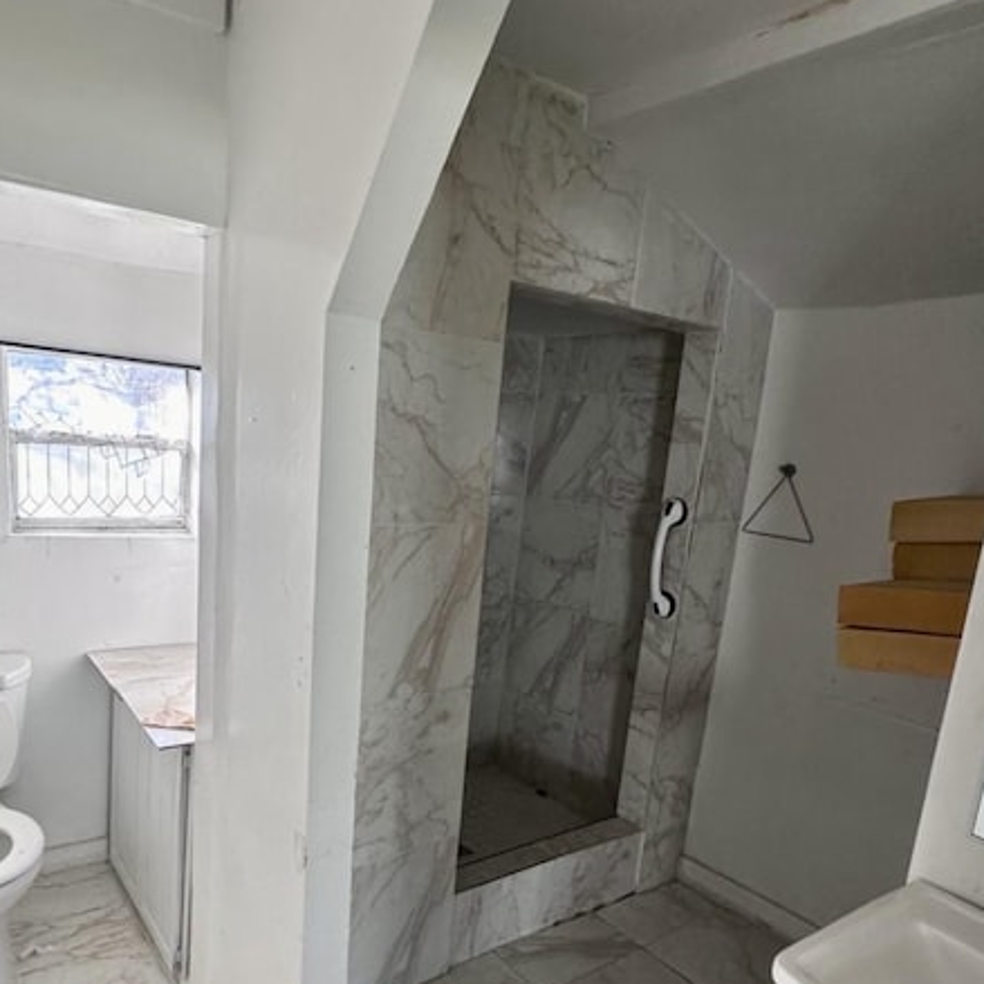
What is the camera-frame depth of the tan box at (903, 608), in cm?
163.9
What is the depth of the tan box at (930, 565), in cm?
168.3
